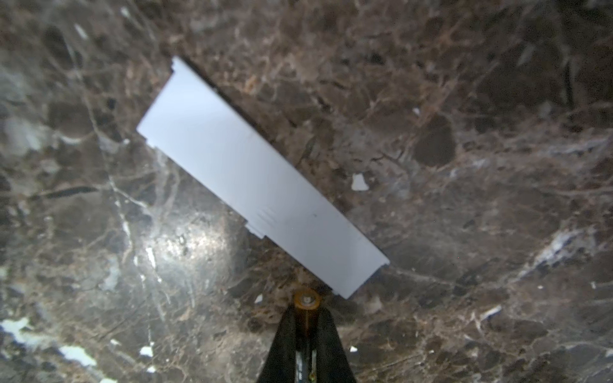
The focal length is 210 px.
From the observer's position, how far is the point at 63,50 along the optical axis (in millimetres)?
61

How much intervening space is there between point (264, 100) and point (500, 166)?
0.091 m

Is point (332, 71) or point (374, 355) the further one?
point (374, 355)

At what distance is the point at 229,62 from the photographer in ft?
0.212

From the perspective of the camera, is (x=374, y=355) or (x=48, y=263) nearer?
(x=48, y=263)

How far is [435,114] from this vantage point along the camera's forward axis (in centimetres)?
7.5

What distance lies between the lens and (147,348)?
0.095m

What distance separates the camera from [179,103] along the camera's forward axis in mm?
66

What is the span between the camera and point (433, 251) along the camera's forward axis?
92 mm

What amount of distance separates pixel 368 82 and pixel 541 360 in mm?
173

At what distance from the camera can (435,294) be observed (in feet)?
0.326

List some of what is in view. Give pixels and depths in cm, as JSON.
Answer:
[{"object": "white battery cover", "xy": [259, 176], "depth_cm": 7.4}, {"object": "gold-tipped battery", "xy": [307, 302], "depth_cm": 8.8}]

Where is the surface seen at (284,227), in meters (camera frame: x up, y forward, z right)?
(-0.011, 0.080, -0.007)

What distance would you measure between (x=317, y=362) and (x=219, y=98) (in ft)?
0.284

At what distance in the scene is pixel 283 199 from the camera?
0.077m

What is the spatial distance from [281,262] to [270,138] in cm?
4.6

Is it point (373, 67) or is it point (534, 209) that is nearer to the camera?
point (373, 67)

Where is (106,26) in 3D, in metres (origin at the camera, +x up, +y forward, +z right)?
(0.044, 0.060, -0.055)
